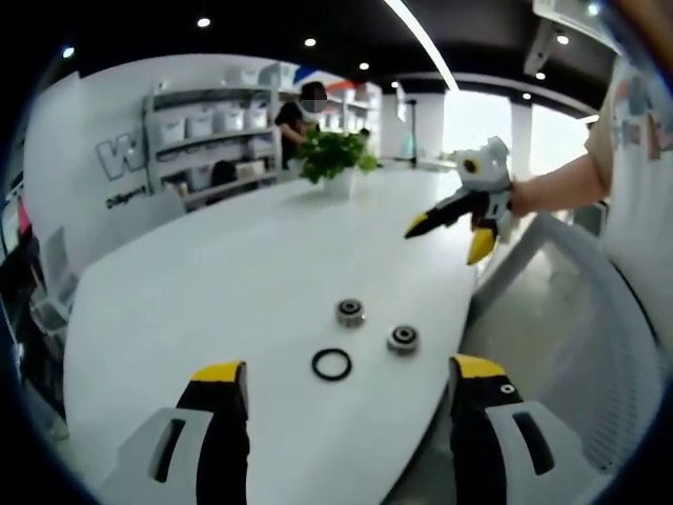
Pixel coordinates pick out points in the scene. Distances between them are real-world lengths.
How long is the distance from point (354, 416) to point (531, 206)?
37.5 centimetres

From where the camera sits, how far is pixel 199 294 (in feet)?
1.211

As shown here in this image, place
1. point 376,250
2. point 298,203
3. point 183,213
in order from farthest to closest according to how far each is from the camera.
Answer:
1. point 183,213
2. point 298,203
3. point 376,250

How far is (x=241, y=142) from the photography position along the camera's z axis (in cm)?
235.3

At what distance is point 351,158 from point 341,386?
2.664 feet

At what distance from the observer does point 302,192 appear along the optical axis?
1090 mm

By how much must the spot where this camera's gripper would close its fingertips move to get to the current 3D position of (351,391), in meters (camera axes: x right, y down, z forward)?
(0.004, 0.085, 0.099)

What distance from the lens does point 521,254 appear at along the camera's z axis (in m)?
0.262

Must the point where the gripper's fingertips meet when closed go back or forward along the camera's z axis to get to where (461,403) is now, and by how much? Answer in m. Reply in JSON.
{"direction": "back", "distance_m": 0.045}

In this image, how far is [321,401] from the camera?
20.4 cm

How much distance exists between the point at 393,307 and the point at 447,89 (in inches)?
222.25

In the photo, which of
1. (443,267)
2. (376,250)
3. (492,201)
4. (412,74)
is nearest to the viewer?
(492,201)

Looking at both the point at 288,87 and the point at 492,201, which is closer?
the point at 492,201

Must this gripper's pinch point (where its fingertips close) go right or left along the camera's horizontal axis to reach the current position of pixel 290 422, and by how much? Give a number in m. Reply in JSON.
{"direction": "left", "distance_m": 0.058}

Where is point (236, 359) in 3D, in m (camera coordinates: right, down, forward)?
(-0.142, 0.130, 0.249)

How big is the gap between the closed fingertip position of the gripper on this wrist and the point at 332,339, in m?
0.176

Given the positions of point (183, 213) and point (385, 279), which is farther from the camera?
point (183, 213)

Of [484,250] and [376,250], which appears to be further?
[376,250]

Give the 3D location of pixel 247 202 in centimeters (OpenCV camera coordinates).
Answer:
(-46.4, -27.4, 98.0)

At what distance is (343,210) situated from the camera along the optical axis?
76.1 cm

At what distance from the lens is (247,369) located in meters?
0.236

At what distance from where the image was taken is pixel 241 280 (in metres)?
0.409

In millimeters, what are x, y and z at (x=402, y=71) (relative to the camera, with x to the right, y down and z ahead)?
(1229, -4033, 3415)

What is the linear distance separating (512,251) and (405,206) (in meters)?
0.553

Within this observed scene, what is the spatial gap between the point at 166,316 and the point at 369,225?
21.83 inches

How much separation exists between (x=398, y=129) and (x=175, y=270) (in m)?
5.292

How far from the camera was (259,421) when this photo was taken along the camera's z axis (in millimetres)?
177
